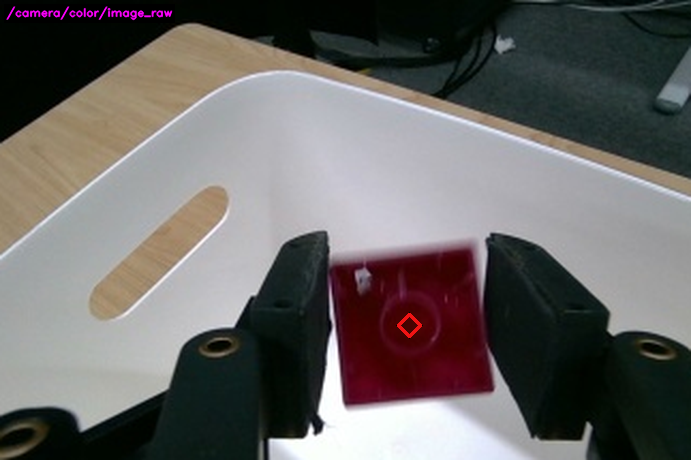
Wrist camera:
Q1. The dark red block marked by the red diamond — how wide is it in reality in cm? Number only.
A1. 3.0

